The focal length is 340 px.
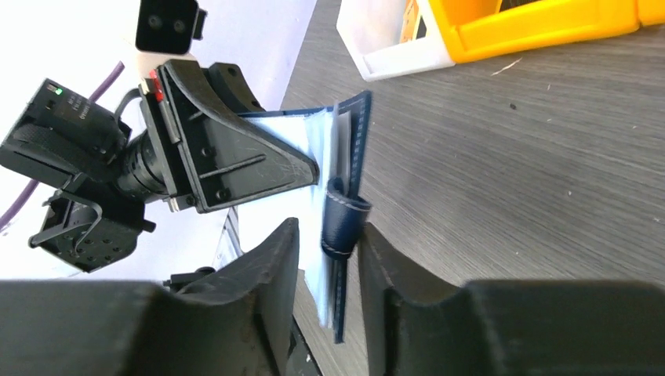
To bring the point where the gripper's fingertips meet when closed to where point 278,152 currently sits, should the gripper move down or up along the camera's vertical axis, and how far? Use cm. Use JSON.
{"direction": "up", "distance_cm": 3.7}

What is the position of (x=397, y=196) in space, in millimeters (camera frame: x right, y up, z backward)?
(64, -7, -347)

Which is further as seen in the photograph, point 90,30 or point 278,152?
point 90,30

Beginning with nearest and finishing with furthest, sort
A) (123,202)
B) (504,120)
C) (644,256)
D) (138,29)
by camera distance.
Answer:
(644,256) < (138,29) < (504,120) < (123,202)

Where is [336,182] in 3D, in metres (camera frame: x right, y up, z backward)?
(0.001, 0.003, -0.139)

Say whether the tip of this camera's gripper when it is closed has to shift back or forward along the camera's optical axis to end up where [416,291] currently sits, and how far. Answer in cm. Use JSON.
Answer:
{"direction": "back", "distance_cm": 7.7}

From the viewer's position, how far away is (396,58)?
32.0 cm

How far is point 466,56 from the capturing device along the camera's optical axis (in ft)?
0.861

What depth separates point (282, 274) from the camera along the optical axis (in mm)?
90

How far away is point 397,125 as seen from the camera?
36.5 centimetres

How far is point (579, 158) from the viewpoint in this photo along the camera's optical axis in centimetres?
21.7

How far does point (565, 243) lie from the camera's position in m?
0.215

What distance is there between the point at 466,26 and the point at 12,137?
1.064ft

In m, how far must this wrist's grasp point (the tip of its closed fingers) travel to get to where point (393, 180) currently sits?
0.219

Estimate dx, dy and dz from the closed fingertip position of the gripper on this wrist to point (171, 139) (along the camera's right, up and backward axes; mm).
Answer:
(-104, 50, -73)

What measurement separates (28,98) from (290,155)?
0.566 meters

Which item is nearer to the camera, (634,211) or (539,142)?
(634,211)

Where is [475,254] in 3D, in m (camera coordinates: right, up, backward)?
(0.111, -0.052, -0.265)

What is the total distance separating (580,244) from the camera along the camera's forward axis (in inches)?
8.21

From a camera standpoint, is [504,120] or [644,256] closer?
[644,256]

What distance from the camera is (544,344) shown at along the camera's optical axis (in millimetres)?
31

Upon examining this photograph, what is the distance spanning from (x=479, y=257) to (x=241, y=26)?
0.561m

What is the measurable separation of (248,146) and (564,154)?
0.678ft

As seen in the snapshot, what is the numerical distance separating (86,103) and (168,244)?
0.560 m

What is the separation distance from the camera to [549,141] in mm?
234

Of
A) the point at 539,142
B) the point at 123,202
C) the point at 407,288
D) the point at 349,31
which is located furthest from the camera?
the point at 349,31
